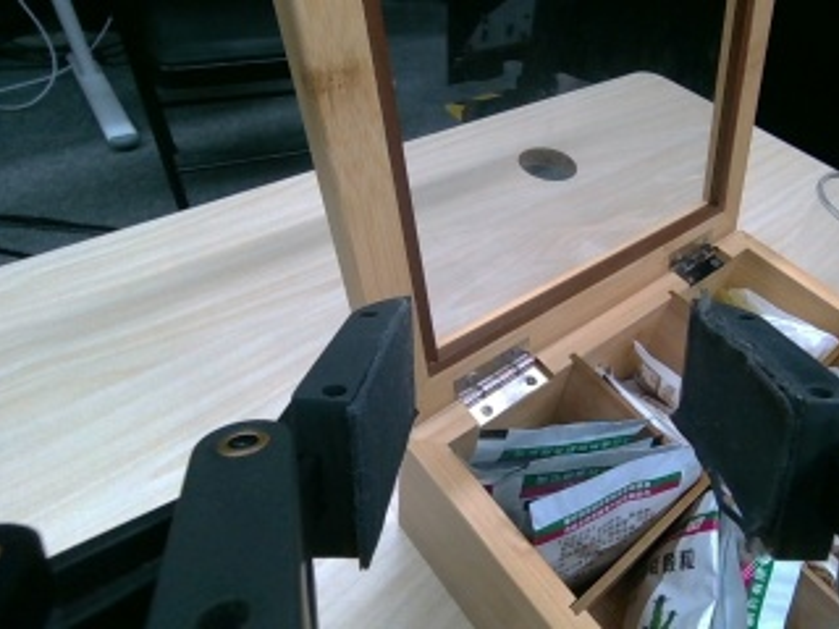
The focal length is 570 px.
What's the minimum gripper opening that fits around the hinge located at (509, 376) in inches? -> 0.7 inches
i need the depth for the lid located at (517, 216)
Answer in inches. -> 8.4 inches
